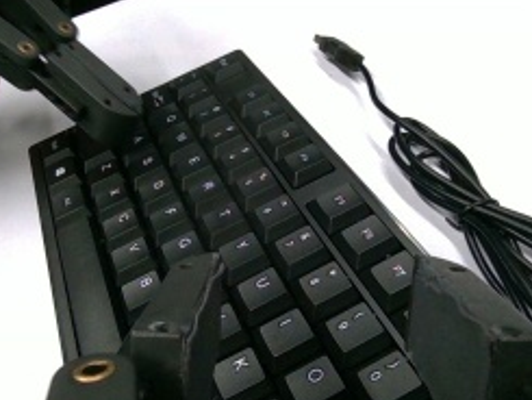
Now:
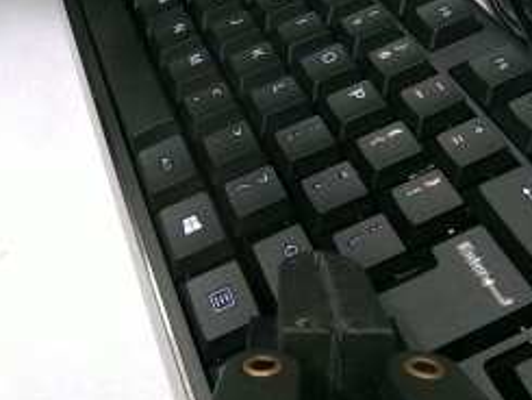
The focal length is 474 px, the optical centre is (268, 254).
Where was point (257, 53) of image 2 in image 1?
[240, 362]
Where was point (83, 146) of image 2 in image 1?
out of view
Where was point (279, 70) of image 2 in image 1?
[263, 387]
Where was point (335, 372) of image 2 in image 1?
on the gripper
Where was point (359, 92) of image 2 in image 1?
out of view
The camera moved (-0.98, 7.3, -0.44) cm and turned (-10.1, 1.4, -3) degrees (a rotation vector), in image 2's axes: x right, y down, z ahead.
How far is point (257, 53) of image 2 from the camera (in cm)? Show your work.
Match in image 1: (240, 362)
Lens distortion: small
Corrected for the turn = (240, 362) rotated by (10.1, -1.4, 3) degrees = (226, 275)
Parallax in y = 275 - 53 = 222 px
Pixels from centre = 275 - 254 = 21 px
Depth = (focal length * move down - pixels from centre * move ahead) / parallax = (474 * 7.3 - 21 * (-0.44)) / 222 = (3460.2 - (-9.24)) / 222 = 3469.44 / 222 = 15.6 cm
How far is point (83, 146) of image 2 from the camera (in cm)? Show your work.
Match in image 1: out of view, so can't triangulate
Depth by eye ≈ 17.5 cm
